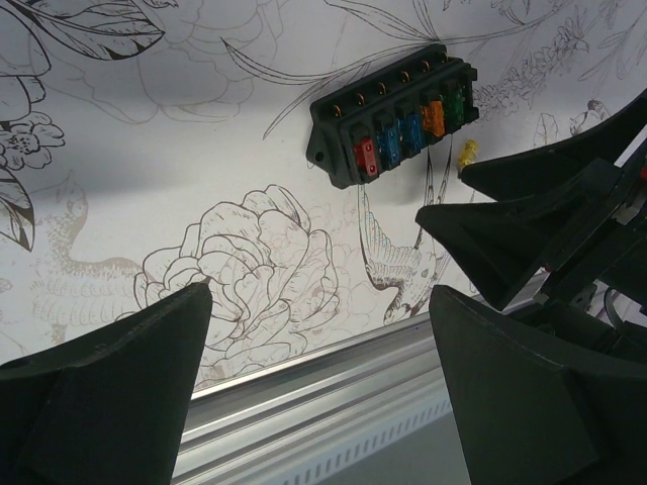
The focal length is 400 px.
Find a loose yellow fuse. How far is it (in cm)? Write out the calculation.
Position in the image: (466, 155)
Edges: (462, 168), (474, 140)
Size in pixels = √((474 - 462)² + (168 - 140)²) = 30 px
Physical size ≈ 2.1 cm
Depth = focal length × physical size / size in pixels = 400 × 2.1 / 30 = 28.0 cm
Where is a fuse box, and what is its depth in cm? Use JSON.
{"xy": [399, 121], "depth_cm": 21.1}
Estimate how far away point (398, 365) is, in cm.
36.4
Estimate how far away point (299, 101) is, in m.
0.205
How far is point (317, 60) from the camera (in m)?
0.201
